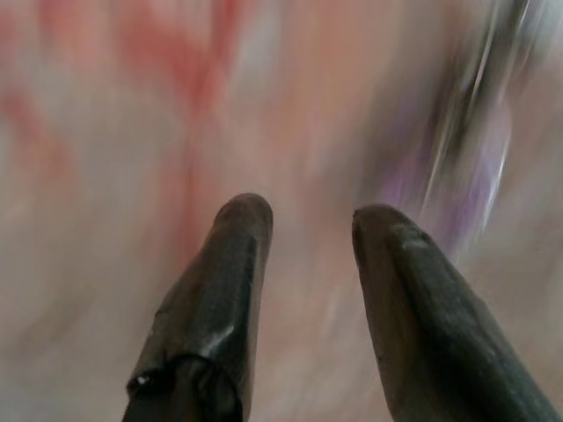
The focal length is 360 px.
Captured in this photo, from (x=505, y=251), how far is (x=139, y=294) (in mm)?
206

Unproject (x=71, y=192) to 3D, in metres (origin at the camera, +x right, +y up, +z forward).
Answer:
(-0.096, 0.008, 0.162)

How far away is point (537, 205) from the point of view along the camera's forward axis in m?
0.176

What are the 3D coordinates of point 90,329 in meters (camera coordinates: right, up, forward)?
(-0.116, -0.073, 0.216)

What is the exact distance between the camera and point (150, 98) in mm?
141

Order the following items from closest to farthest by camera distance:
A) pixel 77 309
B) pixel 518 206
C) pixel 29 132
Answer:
pixel 29 132, pixel 518 206, pixel 77 309

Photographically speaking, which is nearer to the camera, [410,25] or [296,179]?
[410,25]

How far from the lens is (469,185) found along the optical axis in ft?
0.544

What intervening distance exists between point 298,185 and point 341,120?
3.6 centimetres

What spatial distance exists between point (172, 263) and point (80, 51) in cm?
10.7

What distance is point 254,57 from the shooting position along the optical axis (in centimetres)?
13.5

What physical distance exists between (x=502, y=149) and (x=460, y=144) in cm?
2.0

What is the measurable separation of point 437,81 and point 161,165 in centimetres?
12.0

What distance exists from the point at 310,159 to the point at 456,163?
6.5 cm

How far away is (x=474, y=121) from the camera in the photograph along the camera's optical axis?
147 mm

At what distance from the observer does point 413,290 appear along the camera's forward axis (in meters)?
0.062

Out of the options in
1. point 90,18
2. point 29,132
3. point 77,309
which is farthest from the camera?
point 77,309

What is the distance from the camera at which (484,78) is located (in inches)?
5.39

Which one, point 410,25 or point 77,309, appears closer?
point 410,25

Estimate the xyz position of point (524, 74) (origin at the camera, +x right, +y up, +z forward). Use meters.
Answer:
(0.094, 0.052, 0.135)

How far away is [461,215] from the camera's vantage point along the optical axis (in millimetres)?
176

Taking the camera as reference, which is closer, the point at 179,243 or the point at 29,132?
the point at 29,132

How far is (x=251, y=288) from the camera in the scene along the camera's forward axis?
0.204 feet
